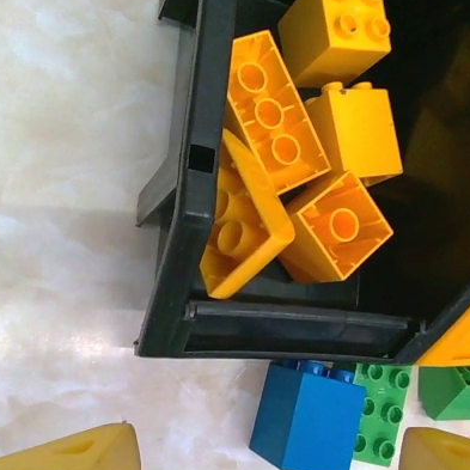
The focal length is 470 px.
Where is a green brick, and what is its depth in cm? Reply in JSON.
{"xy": [463, 391], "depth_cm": 22.4}
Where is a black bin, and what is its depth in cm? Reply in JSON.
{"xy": [463, 166], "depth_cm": 18.1}
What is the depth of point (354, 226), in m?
0.18
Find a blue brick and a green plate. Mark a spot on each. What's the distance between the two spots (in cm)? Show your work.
Blue brick: at (310, 417), depth ≈ 18.5 cm
Green plate: at (382, 411), depth ≈ 21.4 cm
Offset across the image ≈ 3.6 cm
Depth offset = 21.4 - 18.5 = 2.9 cm
Straight-line distance = sqrt(offset across the image^2 + depth offset^2) = sqrt(3.6^2 + 2.9^2) = 4.6 cm
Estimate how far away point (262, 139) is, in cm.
19.7
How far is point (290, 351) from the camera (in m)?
0.18
